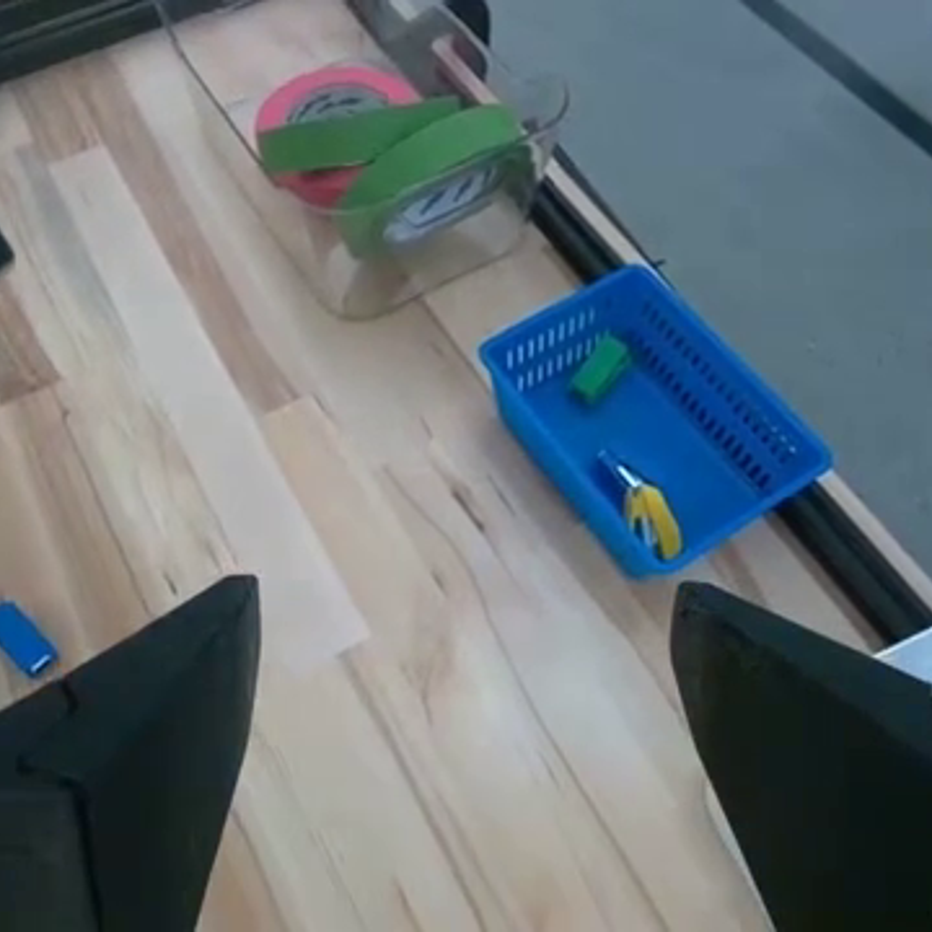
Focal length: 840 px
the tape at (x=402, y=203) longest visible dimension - 10.9cm
